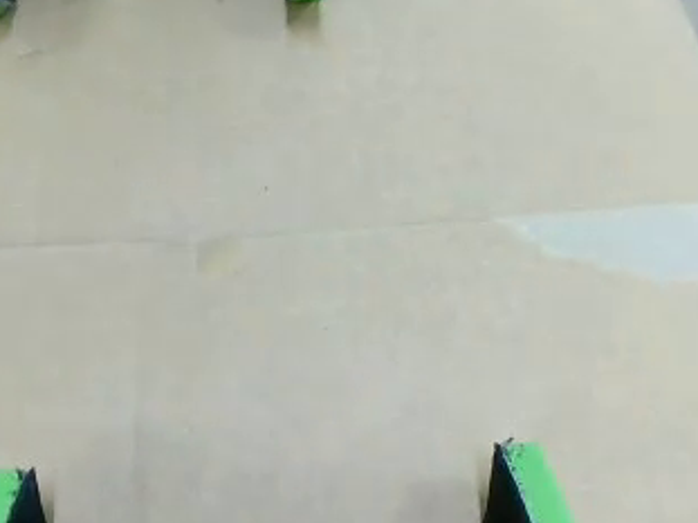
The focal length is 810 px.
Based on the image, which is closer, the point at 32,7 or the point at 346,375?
the point at 346,375

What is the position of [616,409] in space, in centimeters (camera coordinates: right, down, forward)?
(5.7, 3.1, 16.5)

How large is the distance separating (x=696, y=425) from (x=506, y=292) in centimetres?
5.2

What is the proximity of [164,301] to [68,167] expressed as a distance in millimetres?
43

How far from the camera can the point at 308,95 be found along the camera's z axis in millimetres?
196

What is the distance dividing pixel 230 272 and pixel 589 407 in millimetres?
82

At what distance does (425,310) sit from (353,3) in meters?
0.09

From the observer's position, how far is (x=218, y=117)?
191 mm

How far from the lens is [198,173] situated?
184mm

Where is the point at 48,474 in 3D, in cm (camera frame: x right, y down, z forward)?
(-5.9, 4.3, 15.1)

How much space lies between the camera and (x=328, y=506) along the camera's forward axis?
15.3 cm

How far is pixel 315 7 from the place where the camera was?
0.21m

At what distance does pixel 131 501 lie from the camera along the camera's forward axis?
0.15 m

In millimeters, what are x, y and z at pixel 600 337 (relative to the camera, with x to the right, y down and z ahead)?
(55, 16, 172)

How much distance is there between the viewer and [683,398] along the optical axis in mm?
166

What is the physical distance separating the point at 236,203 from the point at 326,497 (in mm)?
68

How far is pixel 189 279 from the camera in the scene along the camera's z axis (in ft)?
0.57

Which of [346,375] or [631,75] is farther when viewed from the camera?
[631,75]

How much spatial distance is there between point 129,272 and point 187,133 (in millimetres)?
38

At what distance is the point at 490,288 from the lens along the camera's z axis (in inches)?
6.92
